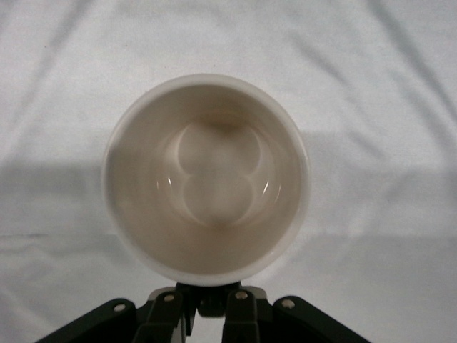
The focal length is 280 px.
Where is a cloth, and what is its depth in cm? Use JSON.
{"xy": [362, 71], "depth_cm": 25.9}
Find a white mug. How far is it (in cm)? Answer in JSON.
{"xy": [207, 164], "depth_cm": 20.1}
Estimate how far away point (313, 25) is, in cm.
25.6
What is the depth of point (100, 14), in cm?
26.2
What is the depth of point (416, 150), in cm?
26.5
